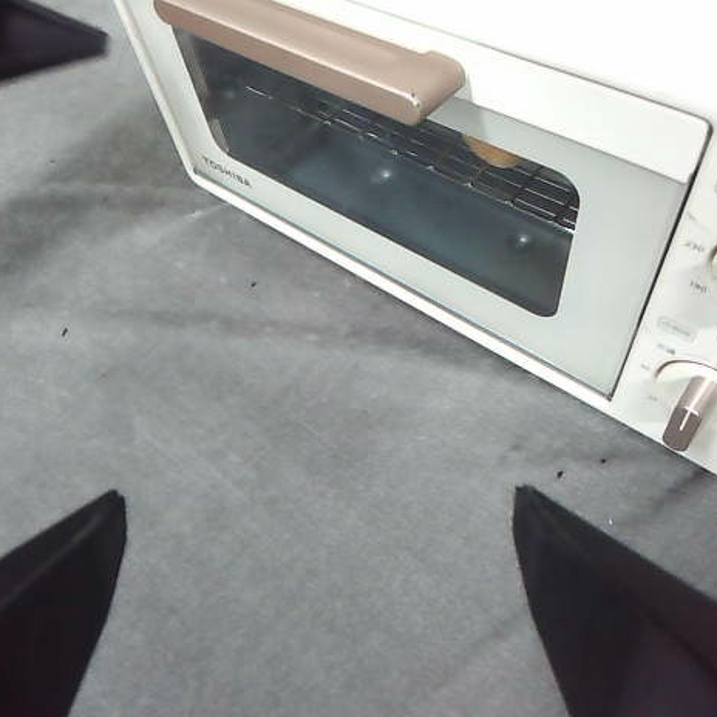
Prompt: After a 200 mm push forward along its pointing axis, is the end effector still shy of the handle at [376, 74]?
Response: No

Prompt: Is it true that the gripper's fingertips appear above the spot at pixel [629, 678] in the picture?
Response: Yes

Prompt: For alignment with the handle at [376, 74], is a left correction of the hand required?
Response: No

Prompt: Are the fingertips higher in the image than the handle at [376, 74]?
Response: No

